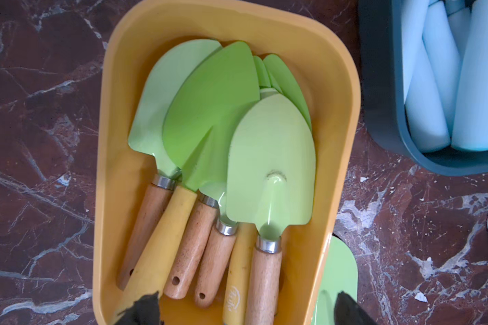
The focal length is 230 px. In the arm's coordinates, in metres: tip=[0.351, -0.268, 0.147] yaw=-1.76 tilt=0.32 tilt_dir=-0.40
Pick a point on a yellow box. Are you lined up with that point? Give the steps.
Yellow box: at (137, 18)
Going straight down, the gripper lands at: (236, 219)
Offset right in the picture ≈ -0.060 m
Offset up in the picture ≈ 0.131 m
Picture right, in the arm's axes = (cos(yaw), sin(yaw)) = (cos(-1.76), sin(-1.76)) = (-0.188, -0.982)
Picture up, in the arm's axes = (-sin(yaw), cos(yaw)) = (0.982, -0.188)
Move = offset right · picture right + offset up · picture up = -0.060 · (-0.188, -0.982) + 0.131 · (0.982, -0.188) = (0.140, 0.034) m
New position = tip + move = (0.351, -0.268) + (0.140, 0.034) = (0.491, -0.234) m
Length of the move = √(0.140² + 0.034²) = 0.144 m
Lined up (within 0.02 m)? 0.144 ≥ 0.02, so no
